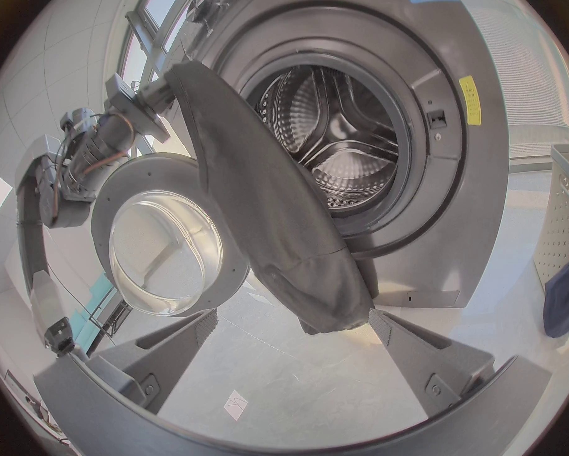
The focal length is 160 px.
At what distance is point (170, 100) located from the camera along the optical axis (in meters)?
0.269

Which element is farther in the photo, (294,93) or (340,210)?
(294,93)

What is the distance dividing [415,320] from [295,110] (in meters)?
0.730

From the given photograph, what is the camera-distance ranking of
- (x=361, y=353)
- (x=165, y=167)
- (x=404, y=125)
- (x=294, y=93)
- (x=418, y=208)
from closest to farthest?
(x=404, y=125) → (x=418, y=208) → (x=165, y=167) → (x=361, y=353) → (x=294, y=93)

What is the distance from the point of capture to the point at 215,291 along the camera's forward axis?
0.415m

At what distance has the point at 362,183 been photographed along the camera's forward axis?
496mm

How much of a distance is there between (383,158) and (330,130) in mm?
181

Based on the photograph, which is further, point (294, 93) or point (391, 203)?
point (294, 93)

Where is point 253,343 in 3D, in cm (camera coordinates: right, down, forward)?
(-12.1, 44.3, 53.5)

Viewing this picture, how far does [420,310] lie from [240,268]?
517 millimetres

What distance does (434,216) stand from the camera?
7.44 inches

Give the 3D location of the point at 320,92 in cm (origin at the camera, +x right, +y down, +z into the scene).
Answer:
(10.1, -39.3, 37.8)

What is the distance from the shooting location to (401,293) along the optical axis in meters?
0.336

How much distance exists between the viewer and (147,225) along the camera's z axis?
0.992 ft

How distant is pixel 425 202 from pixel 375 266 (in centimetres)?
18.1

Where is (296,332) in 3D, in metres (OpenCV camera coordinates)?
(0.038, 0.359, 0.500)

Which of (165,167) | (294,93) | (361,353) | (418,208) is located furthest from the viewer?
(294,93)

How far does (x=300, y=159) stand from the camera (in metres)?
0.570

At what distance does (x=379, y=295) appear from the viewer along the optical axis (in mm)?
390

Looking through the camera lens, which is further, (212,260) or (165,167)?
(212,260)

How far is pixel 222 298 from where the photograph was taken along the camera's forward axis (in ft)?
1.414

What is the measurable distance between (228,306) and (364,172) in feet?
2.837

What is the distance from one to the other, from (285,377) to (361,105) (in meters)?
0.815
